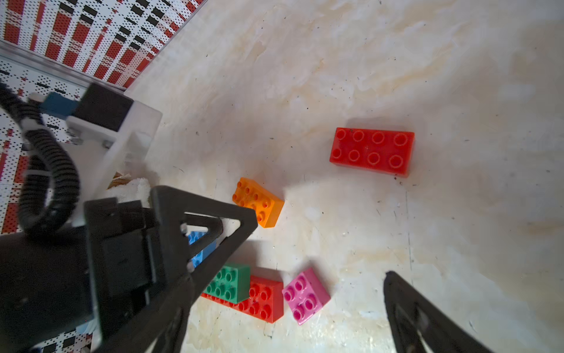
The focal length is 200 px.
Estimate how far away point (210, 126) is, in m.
0.350
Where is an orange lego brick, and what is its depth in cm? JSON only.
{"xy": [251, 196], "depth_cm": 24.3}
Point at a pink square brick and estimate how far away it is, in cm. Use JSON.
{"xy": [306, 297], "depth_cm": 18.4}
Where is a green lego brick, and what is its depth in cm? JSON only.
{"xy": [228, 287], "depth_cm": 21.7}
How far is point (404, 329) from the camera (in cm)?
8.5
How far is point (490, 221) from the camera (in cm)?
13.8
